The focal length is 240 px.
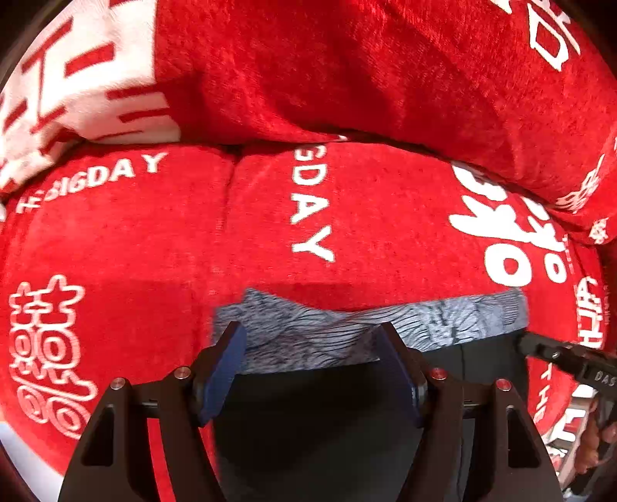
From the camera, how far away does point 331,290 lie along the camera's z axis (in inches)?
7.38

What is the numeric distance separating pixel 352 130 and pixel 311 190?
10.0 cm

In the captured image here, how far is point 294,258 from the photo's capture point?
0.197 m

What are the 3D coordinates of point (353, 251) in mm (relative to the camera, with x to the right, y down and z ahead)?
(38, -9, 202)

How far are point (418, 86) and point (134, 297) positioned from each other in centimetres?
32.2

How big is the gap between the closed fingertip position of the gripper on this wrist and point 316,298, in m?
0.055

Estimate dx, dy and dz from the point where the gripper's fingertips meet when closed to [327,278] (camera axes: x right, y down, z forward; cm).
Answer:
(1.4, -2.1, 6.0)

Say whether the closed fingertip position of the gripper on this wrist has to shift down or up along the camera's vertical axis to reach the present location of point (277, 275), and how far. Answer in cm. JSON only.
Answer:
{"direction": "up", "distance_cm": 2.4}

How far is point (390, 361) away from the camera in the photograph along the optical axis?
0.089m

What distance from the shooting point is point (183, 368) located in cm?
7.3

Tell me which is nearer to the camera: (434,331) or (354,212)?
(434,331)

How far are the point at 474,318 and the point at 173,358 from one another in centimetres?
22.9

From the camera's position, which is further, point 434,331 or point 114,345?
point 114,345

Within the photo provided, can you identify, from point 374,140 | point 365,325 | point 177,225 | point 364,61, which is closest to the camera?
point 365,325

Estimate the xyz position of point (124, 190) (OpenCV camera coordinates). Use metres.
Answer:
(-0.196, -0.075, 0.186)

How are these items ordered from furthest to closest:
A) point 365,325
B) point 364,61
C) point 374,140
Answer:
point 374,140 → point 364,61 → point 365,325

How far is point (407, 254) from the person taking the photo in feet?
0.685

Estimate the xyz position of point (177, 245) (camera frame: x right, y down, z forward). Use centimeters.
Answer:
(-12.1, -1.5, 19.3)

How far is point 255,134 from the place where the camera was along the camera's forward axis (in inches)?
8.51

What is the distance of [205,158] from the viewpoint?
0.224 m

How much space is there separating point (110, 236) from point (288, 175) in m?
0.193

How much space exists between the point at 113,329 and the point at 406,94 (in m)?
0.344

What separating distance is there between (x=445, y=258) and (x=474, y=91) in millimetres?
181

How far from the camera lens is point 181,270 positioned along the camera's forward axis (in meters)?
0.189

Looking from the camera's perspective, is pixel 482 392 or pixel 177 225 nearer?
pixel 482 392

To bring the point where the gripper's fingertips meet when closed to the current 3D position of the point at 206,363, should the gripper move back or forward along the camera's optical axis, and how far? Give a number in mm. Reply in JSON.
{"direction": "back", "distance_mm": 53}

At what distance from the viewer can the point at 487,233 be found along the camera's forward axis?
23.8 centimetres
